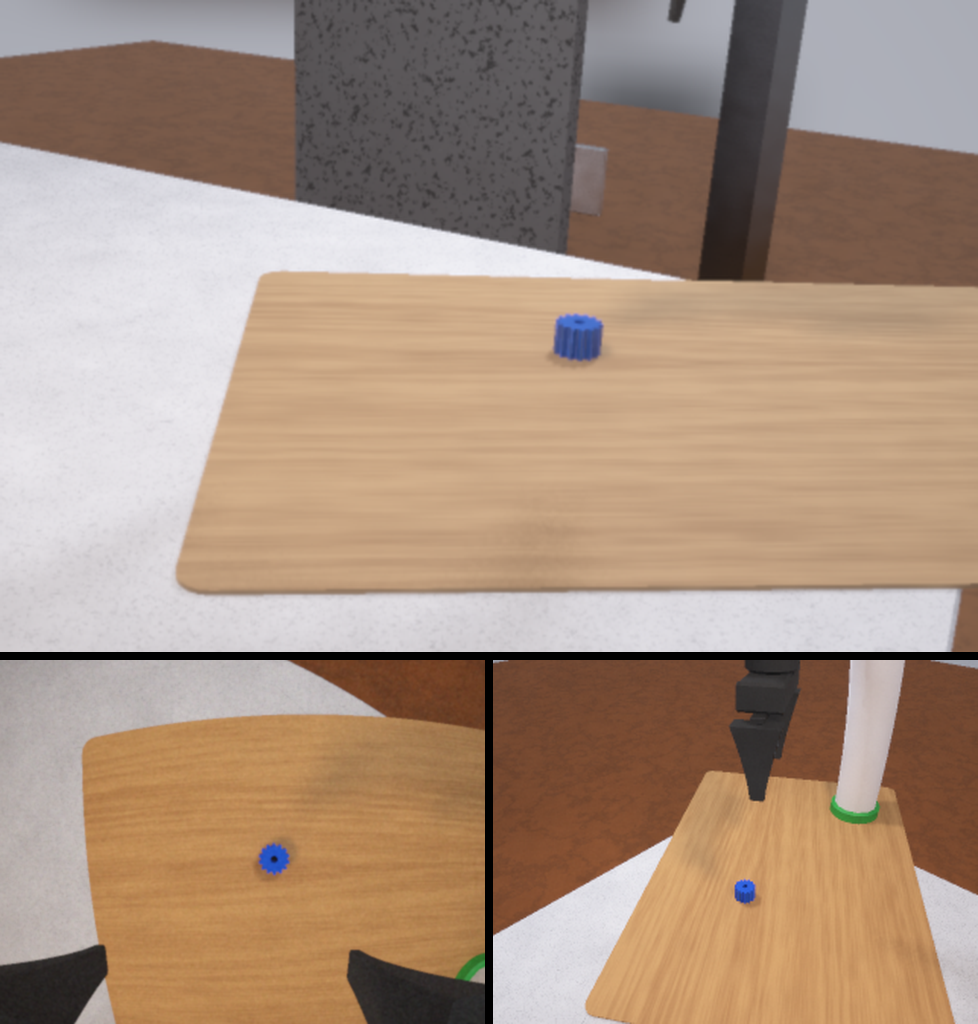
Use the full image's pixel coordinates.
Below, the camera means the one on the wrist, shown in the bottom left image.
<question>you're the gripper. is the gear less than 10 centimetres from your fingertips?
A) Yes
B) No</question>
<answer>B) No</answer>
